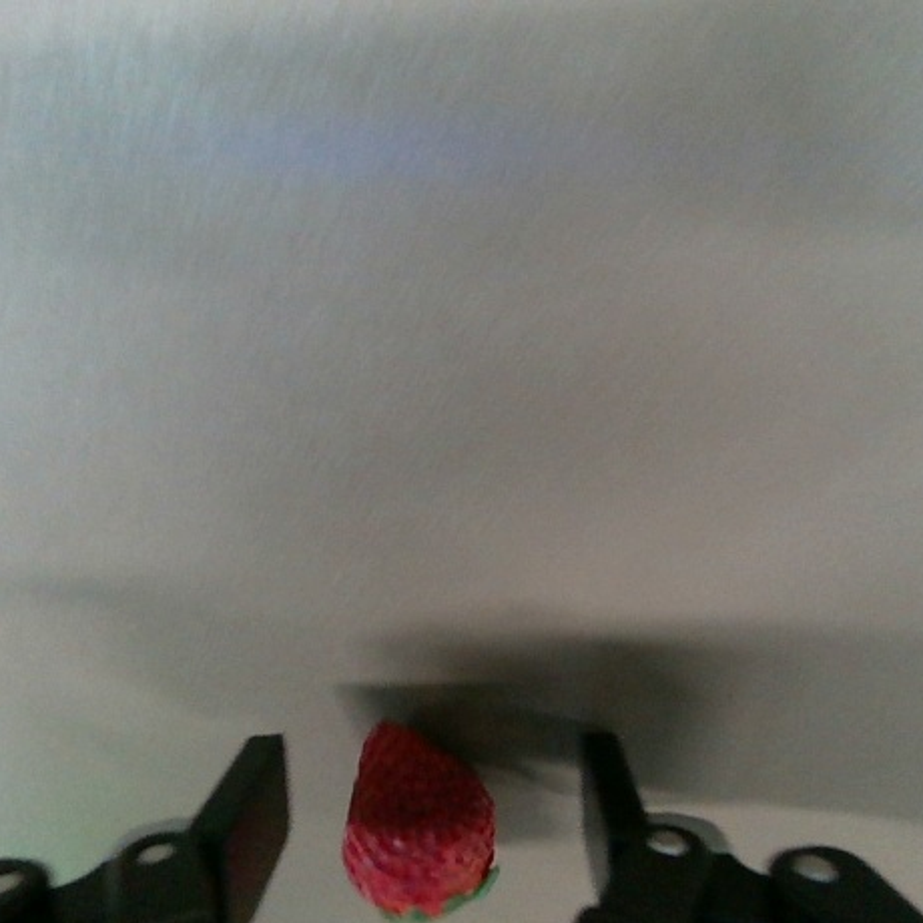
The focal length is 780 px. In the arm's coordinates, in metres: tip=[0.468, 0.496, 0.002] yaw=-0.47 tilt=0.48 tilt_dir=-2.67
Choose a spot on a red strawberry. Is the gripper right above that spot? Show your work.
Red strawberry: pixel (420, 823)
Where the gripper would land: (433, 767)
Gap right in the image: about 0.004 m
Gap up in the image: about 0.005 m, ignoring height (the point only appears below the landing spot because of the viewpoint)
Image right, in the arm's axes = (cos(yaw), sin(yaw)) = (cos(-0.47), sin(-0.47)) = (0.892, -0.453)
Image up, in the arm's axes = (-sin(yaw), cos(yaw)) = (0.453, 0.892)
Move = gap right * image right + gap up * image up = 0.004 * (0.892, -0.453) + 0.005 * (0.453, 0.892) = (0.006, 0.003) m
Target = tip + move = (0.468, 0.496) + (0.006, 0.003) = (0.474, 0.499) m
Length of the move = sqrt(0.006^2 + 0.003^2) = 0.007 m
Lined up (within 0.02 m)? 0.007 < 0.02, so yes
